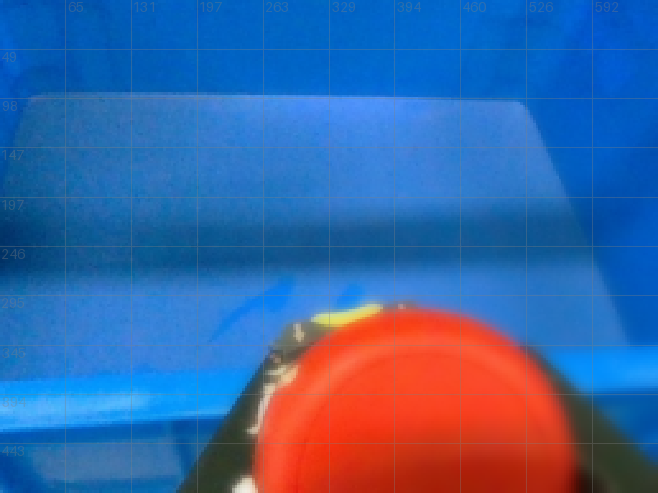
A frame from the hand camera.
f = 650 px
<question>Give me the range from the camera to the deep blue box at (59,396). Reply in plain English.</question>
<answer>It's roughly 18.5 centimeters from the lens.</answer>
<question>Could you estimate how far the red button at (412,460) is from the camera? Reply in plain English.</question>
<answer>I'd estimate 6.8 centimeters.</answer>
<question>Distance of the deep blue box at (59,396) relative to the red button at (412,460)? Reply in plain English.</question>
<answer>Just about 14.5 centimeters.</answer>
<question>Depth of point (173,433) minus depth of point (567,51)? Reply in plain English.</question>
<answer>I'd say -26.0 centimeters.</answer>
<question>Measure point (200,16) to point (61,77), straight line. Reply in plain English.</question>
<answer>Best guess: 11.0 centimeters.</answer>
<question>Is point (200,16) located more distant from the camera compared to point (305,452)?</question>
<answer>yes</answer>
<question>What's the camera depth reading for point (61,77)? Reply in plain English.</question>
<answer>45.5 centimeters from the camera.</answer>
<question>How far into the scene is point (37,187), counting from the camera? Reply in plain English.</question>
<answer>About 42.3 centimeters from the camera.</answer>
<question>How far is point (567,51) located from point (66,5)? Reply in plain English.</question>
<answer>My estimate is 34.2 centimeters.</answer>
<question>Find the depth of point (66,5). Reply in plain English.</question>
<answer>Maybe 41.1 centimeters.</answer>
